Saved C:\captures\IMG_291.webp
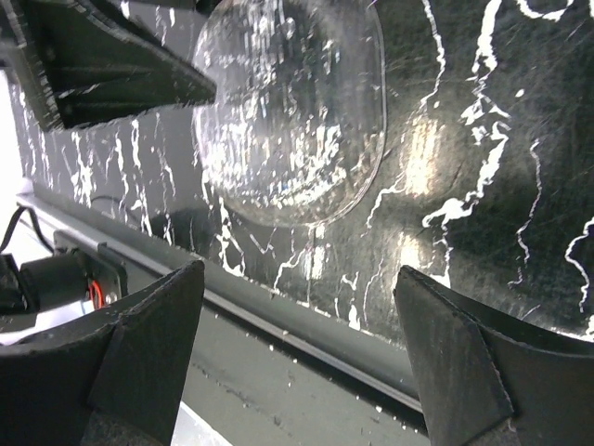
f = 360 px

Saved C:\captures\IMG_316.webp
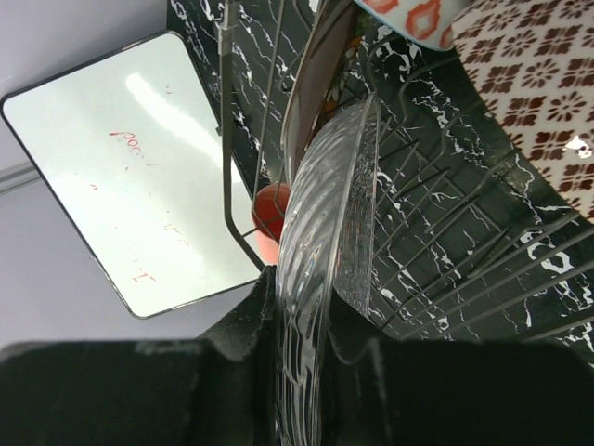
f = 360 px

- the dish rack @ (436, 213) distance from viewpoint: 33.2cm
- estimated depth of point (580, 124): 10.4cm
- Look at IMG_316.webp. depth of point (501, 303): 32.3cm
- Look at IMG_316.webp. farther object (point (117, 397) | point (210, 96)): Point (210, 96)
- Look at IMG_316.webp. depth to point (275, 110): 45.7cm
